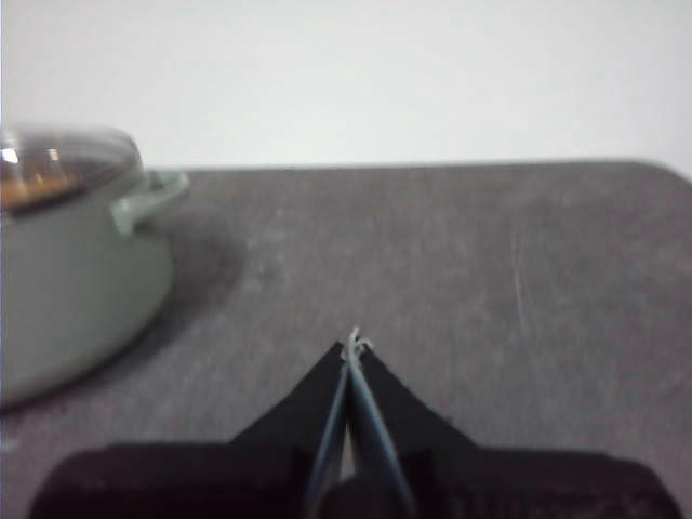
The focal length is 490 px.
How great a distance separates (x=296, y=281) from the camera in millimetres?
458

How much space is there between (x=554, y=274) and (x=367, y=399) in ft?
1.314

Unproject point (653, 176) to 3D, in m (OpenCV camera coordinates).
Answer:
(0.413, -0.112, 0.678)

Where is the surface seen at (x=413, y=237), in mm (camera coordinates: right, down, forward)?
(64, -23, 532)

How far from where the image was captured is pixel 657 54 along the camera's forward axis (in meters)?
0.659

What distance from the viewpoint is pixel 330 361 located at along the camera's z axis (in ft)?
0.376

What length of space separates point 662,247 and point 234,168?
0.587 meters

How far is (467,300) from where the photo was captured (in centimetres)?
42.1

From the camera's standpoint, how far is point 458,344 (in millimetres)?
369

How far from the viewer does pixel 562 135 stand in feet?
2.367

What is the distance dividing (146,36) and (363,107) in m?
0.320

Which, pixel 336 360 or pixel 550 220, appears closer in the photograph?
pixel 336 360

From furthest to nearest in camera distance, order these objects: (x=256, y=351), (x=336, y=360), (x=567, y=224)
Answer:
(x=567, y=224)
(x=256, y=351)
(x=336, y=360)

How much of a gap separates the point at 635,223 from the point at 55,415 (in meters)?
0.570

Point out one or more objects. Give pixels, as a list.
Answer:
- corn cob [27, 190]

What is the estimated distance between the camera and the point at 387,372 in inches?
4.23

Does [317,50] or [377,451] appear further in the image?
[317,50]

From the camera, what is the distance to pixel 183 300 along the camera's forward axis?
1.421 ft
